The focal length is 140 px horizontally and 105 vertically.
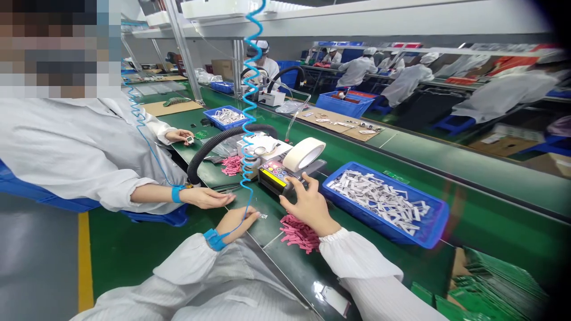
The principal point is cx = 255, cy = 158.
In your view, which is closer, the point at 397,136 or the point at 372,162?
the point at 372,162

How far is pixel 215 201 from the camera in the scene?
1.133ft

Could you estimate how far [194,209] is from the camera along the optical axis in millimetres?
1046

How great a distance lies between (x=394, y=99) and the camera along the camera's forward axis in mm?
2734

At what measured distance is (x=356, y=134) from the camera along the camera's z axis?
762 mm

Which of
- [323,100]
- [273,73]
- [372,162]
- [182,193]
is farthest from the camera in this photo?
[323,100]

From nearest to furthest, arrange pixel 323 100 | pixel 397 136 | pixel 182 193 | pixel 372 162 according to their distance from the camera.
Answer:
pixel 182 193
pixel 372 162
pixel 397 136
pixel 323 100

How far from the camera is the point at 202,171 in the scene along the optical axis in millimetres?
527

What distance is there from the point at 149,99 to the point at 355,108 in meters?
2.18

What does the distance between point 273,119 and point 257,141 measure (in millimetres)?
766

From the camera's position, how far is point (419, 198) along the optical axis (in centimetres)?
38.7

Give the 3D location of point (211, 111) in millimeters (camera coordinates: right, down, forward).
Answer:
(-257, -364, 821)

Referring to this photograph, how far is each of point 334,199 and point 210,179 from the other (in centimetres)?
40.6

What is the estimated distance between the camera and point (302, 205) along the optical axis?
0.956ft

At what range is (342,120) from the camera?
0.90 meters

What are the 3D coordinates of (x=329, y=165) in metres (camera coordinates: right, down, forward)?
(0.299, 0.038, 0.556)

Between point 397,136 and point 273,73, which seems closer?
point 397,136

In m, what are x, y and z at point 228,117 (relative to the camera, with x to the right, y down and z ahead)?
(-0.152, -0.314, 0.804)

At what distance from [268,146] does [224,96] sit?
124.6 centimetres

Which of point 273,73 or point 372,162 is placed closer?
point 372,162

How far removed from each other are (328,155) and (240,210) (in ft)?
1.58

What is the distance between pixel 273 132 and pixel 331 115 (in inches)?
29.13

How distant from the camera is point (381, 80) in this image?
3.37 metres
